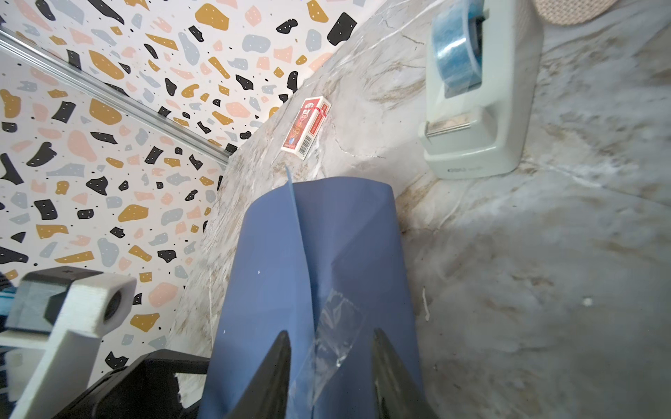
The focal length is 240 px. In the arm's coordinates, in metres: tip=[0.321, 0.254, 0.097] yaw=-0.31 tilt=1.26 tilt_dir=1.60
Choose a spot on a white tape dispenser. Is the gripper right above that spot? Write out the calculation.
White tape dispenser: pixel (485, 38)
Spot straight below the gripper: (418, 356)
Gap right in the picture ~ 0.102 m
Gap up in the picture ~ 0.141 m
Picture right, in the arm's axes = (cos(yaw), sin(yaw)) = (cos(-0.31), sin(-0.31)) = (0.952, -0.305)
Picture up, in the arm's axes = (-sin(yaw), cos(yaw)) = (0.305, 0.952)
Move = gap right * picture right + gap up * picture up = 0.102 * (0.952, -0.305) + 0.141 * (0.305, 0.952) = (0.140, 0.103) m
Goal = tip + move = (0.321, 0.254) + (0.140, 0.103) = (0.461, 0.357) m
Distance to move = sqrt(0.140**2 + 0.103**2) = 0.174 m
Lined up (within 0.02 m)? 0.174 >= 0.02, so no
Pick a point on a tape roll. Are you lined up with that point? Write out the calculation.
Tape roll: pixel (455, 29)
Spot straight below the gripper: (418, 356)
Gap right in the picture ~ 0.092 m
Gap up in the picture ~ 0.144 m
Picture right, in the arm's axes = (cos(yaw), sin(yaw)) = (cos(-0.31), sin(-0.31)) = (0.952, -0.305)
Picture up, in the arm's axes = (-sin(yaw), cos(yaw)) = (0.305, 0.952)
Move = gap right * picture right + gap up * picture up = 0.092 * (0.952, -0.305) + 0.144 * (0.305, 0.952) = (0.132, 0.109) m
Goal = tip + move = (0.321, 0.254) + (0.132, 0.109) = (0.453, 0.363) m
Distance to move = sqrt(0.132**2 + 0.109**2) = 0.171 m
Lined up (within 0.02 m)? 0.171 >= 0.02, so no
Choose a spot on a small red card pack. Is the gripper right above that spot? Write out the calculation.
Small red card pack: pixel (313, 112)
Spot straight below the gripper: (418, 356)
Gap right in the picture ~ -0.081 m
Gap up in the picture ~ 0.294 m
Picture right, in the arm's axes = (cos(yaw), sin(yaw)) = (cos(-0.31), sin(-0.31)) = (0.952, -0.305)
Picture up, in the arm's axes = (-sin(yaw), cos(yaw)) = (0.305, 0.952)
Move = gap right * picture right + gap up * picture up = -0.081 * (0.952, -0.305) + 0.294 * (0.305, 0.952) = (0.013, 0.305) m
Goal = tip + move = (0.321, 0.254) + (0.013, 0.305) = (0.334, 0.559) m
Distance to move = sqrt(0.013**2 + 0.305**2) = 0.305 m
Lined up (within 0.02 m)? 0.305 >= 0.02, so no
